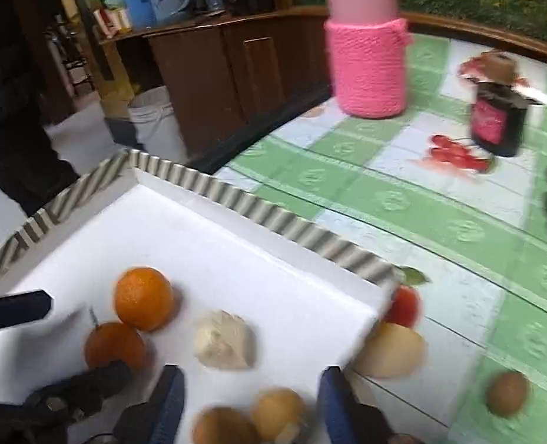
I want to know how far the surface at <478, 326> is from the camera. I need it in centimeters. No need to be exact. 17 cm
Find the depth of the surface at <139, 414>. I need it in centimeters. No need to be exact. 8 cm
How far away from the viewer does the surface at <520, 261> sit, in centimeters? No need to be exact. 20 cm
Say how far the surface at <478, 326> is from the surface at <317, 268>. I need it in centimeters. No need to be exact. 10 cm
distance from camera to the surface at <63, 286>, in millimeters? 215 mm
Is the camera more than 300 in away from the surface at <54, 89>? no
